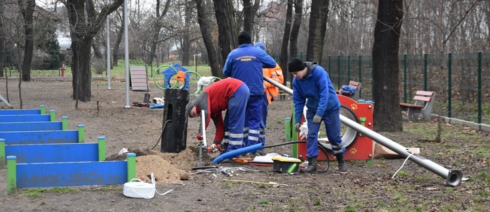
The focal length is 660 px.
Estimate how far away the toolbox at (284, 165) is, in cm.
875.0
